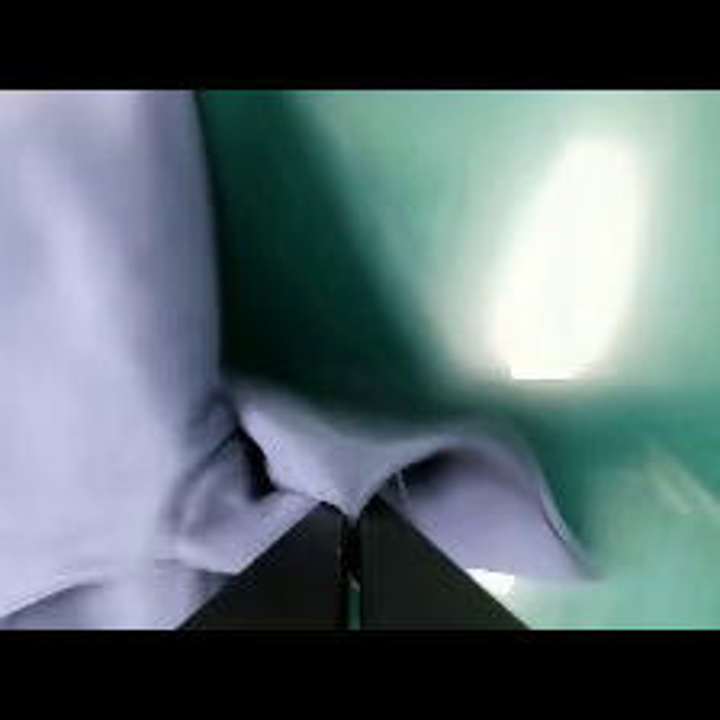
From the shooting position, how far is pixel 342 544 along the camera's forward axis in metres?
0.14

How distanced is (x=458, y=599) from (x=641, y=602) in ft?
0.52

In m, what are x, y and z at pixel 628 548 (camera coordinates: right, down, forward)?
(0.102, 0.048, 0.238)

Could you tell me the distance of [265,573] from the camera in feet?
0.40

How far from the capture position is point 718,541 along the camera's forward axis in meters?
0.22

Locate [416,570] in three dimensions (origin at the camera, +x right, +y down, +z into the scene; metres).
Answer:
(0.017, 0.028, 0.121)

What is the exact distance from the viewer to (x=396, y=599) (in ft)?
0.37

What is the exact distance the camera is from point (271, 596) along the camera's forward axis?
0.11m

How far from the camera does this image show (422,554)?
0.420ft

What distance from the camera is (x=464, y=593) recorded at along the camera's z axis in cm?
11.3

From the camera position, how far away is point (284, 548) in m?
0.13

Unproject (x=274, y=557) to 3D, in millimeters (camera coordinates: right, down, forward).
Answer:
(-7, 27, 128)

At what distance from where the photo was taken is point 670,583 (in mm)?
234
